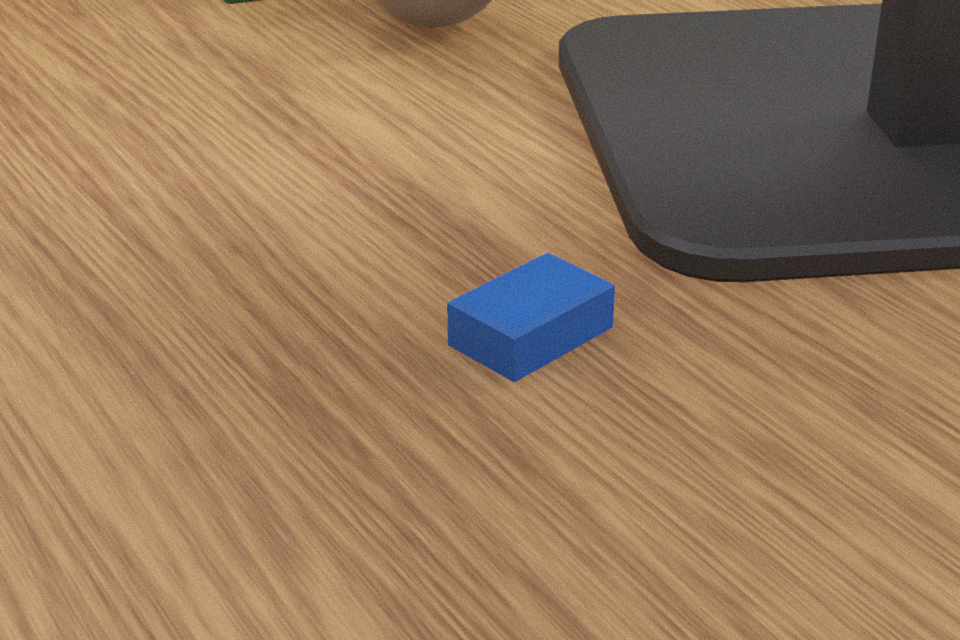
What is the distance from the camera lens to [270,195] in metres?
0.43

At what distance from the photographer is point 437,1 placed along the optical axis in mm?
519

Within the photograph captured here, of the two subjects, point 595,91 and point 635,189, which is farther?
point 595,91

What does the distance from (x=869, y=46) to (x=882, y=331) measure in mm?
162

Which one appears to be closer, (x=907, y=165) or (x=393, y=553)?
(x=393, y=553)

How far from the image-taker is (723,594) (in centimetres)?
29.2

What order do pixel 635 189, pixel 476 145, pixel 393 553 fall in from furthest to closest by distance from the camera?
pixel 476 145 → pixel 635 189 → pixel 393 553

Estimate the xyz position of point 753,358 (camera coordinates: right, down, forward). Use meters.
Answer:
(0.065, 0.009, 0.362)

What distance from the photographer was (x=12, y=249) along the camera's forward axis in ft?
1.34

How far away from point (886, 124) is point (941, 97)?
0.72 inches

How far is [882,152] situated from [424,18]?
17.2 cm

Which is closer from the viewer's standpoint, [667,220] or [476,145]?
[667,220]

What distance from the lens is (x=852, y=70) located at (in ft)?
1.59

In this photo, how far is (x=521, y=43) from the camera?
532 mm

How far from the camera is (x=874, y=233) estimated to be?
1.291ft

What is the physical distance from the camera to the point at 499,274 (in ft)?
1.30

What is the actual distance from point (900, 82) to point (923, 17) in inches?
0.81

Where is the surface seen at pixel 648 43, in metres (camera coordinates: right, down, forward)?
(0.056, -0.091, 0.505)

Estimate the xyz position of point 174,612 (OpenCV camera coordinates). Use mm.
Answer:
(-58, 55, 289)

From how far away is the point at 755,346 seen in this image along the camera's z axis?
0.37 m

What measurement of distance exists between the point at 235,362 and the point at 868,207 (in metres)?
0.17

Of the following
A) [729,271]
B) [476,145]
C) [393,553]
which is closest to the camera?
[393,553]
